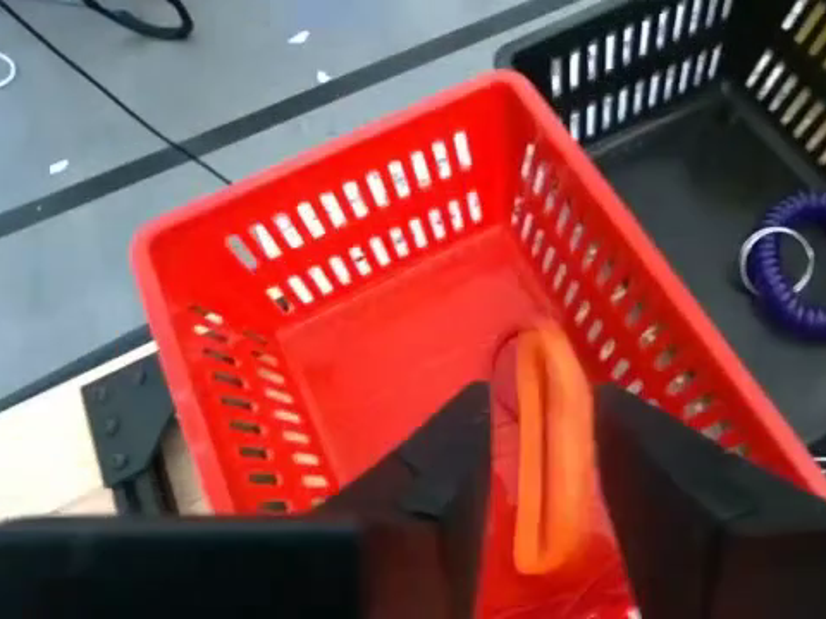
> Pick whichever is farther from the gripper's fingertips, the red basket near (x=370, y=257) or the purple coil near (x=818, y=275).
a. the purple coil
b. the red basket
a.
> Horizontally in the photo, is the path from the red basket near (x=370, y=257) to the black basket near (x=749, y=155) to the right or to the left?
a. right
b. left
a.
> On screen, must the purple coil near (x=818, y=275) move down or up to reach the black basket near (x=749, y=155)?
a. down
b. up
b.
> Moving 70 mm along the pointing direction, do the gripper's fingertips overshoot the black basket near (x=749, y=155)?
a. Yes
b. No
b.
